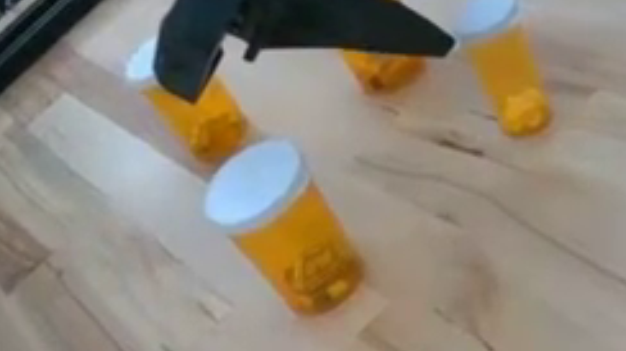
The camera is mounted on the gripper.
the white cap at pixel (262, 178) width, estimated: 4cm
